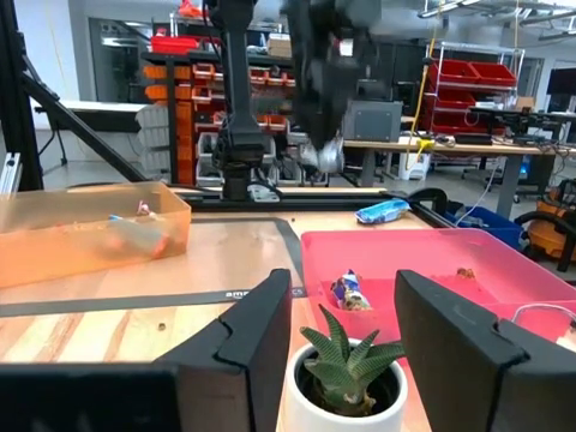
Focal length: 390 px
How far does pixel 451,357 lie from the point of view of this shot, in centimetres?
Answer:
approx. 7.2 cm
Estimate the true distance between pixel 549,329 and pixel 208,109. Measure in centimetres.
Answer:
approx. 232.8 cm
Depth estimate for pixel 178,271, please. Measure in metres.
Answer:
approx. 0.519 m
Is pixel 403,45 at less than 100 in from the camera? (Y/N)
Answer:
N
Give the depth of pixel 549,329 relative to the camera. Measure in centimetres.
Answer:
approx. 37.1 cm
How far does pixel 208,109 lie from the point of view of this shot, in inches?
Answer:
approx. 95.8 in
